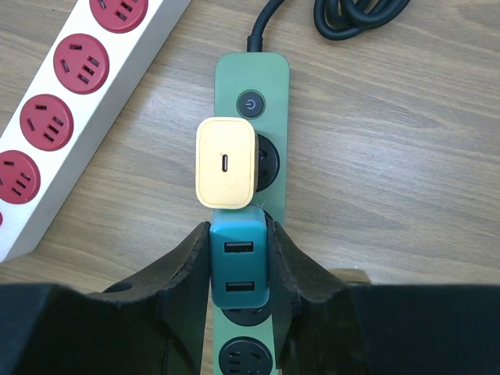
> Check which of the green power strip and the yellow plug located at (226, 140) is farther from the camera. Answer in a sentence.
My answer is the green power strip.
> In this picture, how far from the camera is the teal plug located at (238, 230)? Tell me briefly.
Roughly 12.9 cm from the viewpoint.
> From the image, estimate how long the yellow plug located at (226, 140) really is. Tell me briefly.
4.2 cm, roughly.
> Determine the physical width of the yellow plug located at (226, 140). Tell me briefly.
Just about 2.9 cm.
